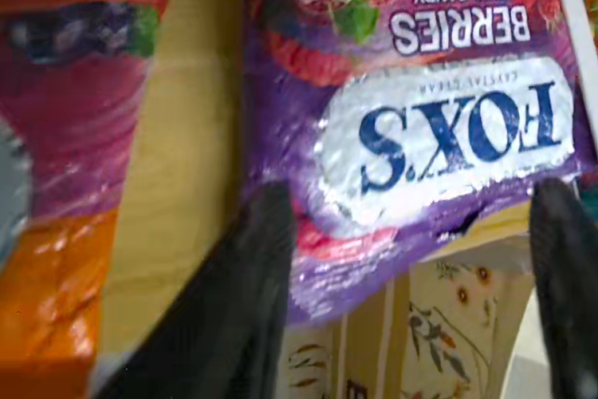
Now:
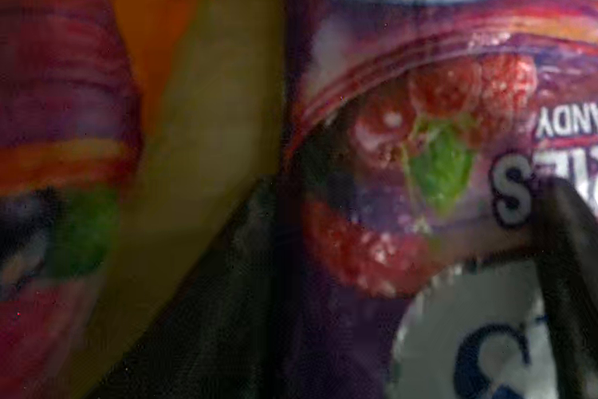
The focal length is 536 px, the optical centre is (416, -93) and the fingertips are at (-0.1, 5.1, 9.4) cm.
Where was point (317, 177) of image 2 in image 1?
[274, 17]
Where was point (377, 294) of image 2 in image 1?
[314, 84]
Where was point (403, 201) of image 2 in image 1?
[329, 33]
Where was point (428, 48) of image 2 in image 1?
out of view
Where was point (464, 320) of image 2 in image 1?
[368, 103]
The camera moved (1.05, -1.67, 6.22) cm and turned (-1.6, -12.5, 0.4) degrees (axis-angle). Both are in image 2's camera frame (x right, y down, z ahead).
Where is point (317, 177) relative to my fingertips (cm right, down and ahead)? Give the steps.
Same point in image 1: (274, 17)
Lens distortion: small
With the camera's turn undone = (274, 17) rotated by (1.6, 12.5, -0.4) degrees = (395, -1)
Disparity in y = -1 - 177 = -178 px
Pixels from centre = -1 - (-93) = 92 px
Depth = (focal length × move down - pixels from centre × move ahead) / disparity = (536 × (-1.67) - 92 × 6.22) / (-178) = (-895.12 - 572.24) / (-178) = -1467.36 / (-178) = 8.2 cm
Right of the camera ≈ -1.5 cm
Down from the camera ≈ 3.9 cm
Offset = (right, down, depth) - fingertips = (-1.5, 3.9, 8.2) - (-0.1, 5.1, 9.4) = (-1.4, -1.2, -1.2) cm
Between the fingers? maybe
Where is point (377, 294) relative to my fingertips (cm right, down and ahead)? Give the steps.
Same point in image 1: (314, 84)
Lens distortion: small
With the camera's turn undone = (314, 84) rotated by (1.6, 12.5, -0.4) degrees = (434, 65)
Disparity in y = 65 - 294 = -229 px
Pixels from centre = 65 - (-93) = 158 px
Depth = (focal length × move down - pixels from centre × move ahead) / disparity = (536 × (-1.67) - 158 × 6.22) / (-229) = (-895.12 - 982.76) / (-229) = -1877.88 / (-229) = 8.2 cm
Right of the camera ≈ -0.6 cm
Down from the camera ≈ 5.5 cm
Offset = (right, down, depth) - fingertips = (-0.6, 5.5, 8.2) - (-0.1, 5.1, 9.4) = (-0.5, 0.4, -1.2) cm
Between the fingers? yes
